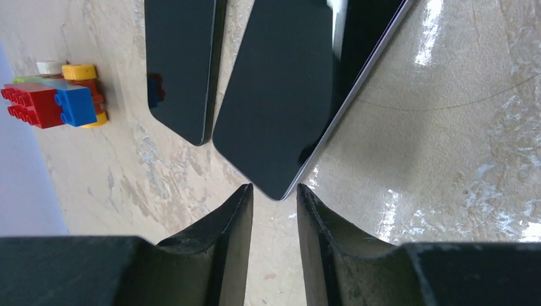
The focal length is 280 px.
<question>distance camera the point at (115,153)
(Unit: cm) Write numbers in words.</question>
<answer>Thirty-two centimetres.</answer>
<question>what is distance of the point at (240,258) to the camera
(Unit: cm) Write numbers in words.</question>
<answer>Nine centimetres.</answer>
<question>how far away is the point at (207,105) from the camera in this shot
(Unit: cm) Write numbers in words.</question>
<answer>Twenty centimetres.</answer>
